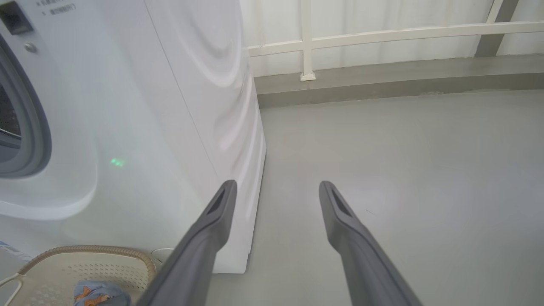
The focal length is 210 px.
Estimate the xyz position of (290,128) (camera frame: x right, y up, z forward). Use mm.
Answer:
(81, 166, 849)

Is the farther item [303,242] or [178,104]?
[303,242]

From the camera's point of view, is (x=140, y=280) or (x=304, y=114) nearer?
(x=140, y=280)

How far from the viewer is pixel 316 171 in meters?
0.64

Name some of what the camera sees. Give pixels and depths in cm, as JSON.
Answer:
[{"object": "white railing", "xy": [382, 33], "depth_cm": 90.1}, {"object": "washing machine", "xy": [170, 106], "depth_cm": 20.4}]

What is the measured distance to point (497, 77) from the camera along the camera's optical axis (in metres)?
0.82

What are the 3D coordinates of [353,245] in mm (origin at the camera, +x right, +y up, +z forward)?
(29, -26, 73)

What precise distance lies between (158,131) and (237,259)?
0.28 meters

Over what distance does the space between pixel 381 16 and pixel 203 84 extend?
3.312ft

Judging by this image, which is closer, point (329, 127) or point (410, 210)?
point (410, 210)

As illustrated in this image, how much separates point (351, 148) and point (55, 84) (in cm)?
69.9

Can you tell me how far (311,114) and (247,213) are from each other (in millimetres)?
606

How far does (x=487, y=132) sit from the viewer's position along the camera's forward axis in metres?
0.66

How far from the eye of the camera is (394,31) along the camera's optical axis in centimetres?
88.9

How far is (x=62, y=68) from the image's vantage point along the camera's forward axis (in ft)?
0.54

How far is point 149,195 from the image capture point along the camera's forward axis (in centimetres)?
26.1

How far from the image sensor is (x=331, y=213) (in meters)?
0.09

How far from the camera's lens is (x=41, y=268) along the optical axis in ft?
1.23
